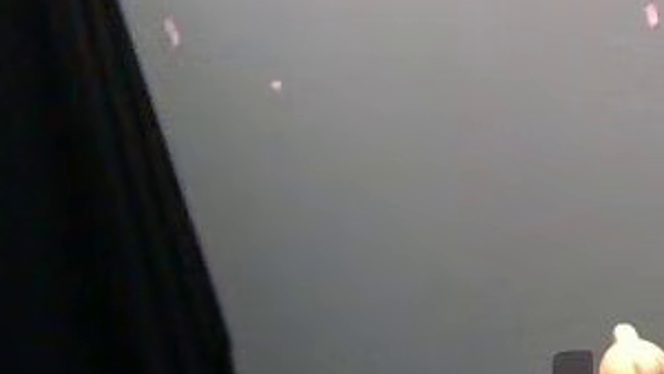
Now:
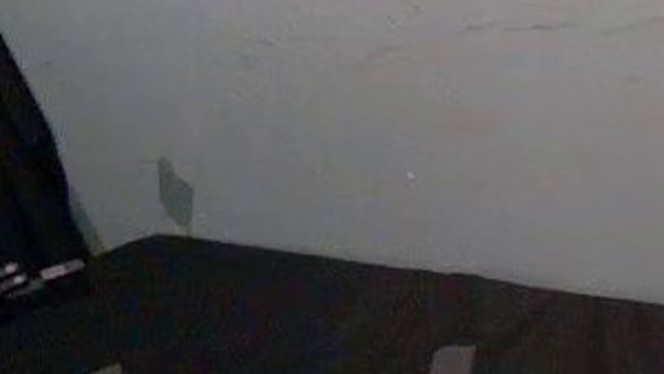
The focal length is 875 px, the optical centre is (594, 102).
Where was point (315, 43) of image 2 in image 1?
[499, 301]
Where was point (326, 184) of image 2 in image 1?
out of view
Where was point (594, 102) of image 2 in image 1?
out of view
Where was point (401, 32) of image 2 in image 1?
[587, 305]
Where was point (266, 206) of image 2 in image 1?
out of view
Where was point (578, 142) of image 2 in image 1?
out of view
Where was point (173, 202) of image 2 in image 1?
out of view
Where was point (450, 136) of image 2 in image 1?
out of view
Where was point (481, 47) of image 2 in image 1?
out of view
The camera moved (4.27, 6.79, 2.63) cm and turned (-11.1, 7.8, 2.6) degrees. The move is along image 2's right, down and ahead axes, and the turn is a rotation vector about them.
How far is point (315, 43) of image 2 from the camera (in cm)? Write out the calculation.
In image 1: (499, 301)
Lens distortion: small
With the camera's turn undone = (499, 301) rotated by (11.1, -7.8, -2.6) degrees = (385, 137)
Shift in y = 137 - 43 = 94 px
Pixels from centre = 137 - 102 = 35 px
Depth = (focal length * move down - pixels from centre * move ahead) / shift = (875 * 6.79 - 35 * 2.63) / 94 = (5941.25 - 92.05) / 94 = 5849.2 / 94 = 62.2 cm
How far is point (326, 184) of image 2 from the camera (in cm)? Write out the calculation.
In image 1: out of view, so can't triangulate
Depth by eye ~ 67.5 cm
